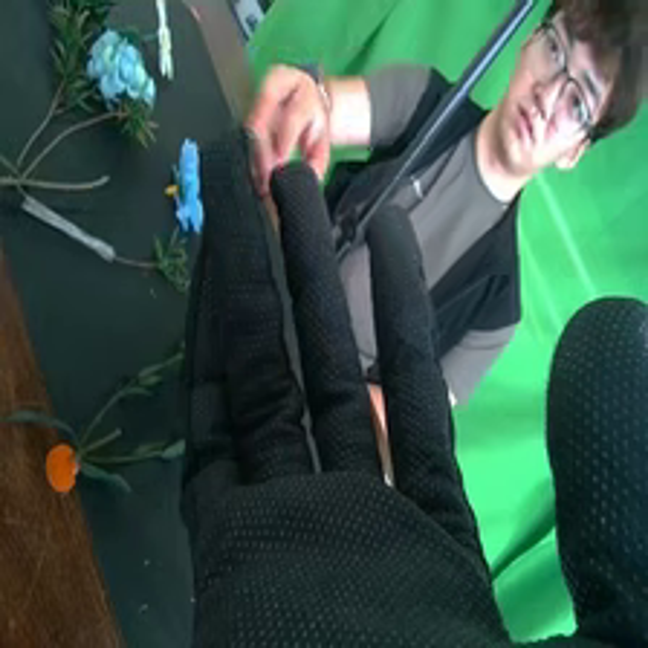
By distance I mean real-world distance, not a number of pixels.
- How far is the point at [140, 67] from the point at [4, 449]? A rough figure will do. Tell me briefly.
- Close to 18cm.
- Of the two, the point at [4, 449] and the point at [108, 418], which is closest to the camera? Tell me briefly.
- The point at [4, 449] is closest.
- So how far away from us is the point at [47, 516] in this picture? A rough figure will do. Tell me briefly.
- Close to 14cm.
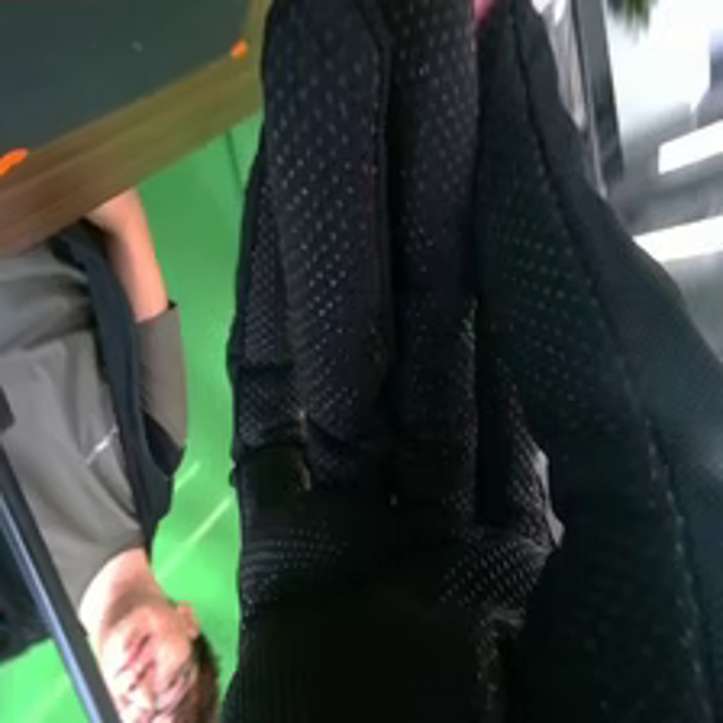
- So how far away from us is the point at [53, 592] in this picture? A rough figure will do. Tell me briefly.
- Close to 37cm.
